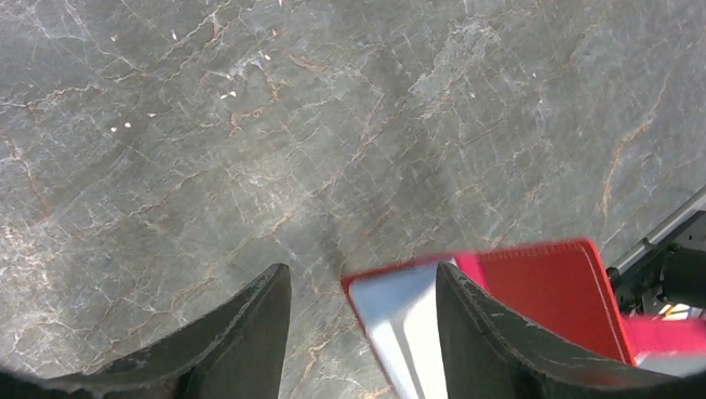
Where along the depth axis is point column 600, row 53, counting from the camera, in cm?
43.7cm
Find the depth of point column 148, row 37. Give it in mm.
259mm
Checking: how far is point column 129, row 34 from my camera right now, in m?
0.254m
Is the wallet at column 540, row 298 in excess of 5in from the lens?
Yes
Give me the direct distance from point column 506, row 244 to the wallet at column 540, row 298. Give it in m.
0.191m
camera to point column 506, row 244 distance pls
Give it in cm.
39.9cm
